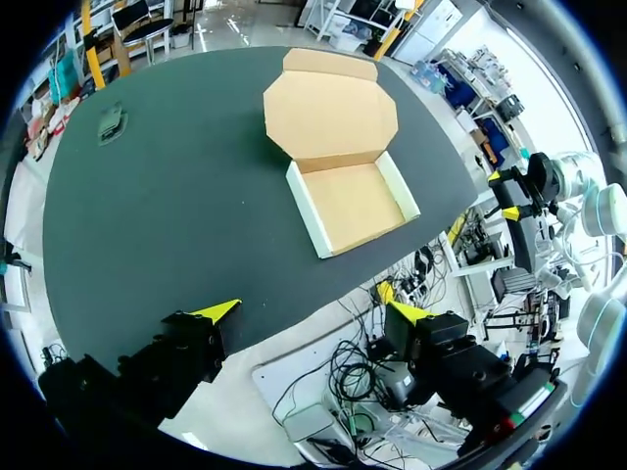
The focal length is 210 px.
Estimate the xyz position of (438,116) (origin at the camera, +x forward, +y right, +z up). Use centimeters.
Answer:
(238.6, 187.3, 173.3)

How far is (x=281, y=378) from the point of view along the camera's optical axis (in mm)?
768

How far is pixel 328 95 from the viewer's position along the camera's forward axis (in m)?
0.268

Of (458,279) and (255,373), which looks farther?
(458,279)

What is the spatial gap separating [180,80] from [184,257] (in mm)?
408

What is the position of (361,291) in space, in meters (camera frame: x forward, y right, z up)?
(1.112, 0.264, -0.347)

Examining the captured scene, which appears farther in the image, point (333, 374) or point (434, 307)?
point (434, 307)

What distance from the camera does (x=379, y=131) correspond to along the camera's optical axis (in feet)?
1.092

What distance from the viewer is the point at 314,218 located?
27.0 centimetres

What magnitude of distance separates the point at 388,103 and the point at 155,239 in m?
0.452

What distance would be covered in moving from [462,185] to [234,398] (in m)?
1.335

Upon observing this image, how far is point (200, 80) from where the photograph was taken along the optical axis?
0.320 m

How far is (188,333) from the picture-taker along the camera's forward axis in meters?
0.063

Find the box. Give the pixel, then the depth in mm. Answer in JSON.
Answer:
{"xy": [353, 206], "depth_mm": 337}

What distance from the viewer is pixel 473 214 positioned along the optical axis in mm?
1770

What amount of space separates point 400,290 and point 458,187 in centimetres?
88.2

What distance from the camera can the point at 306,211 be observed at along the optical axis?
28.7 centimetres

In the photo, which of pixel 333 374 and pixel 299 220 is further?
pixel 333 374
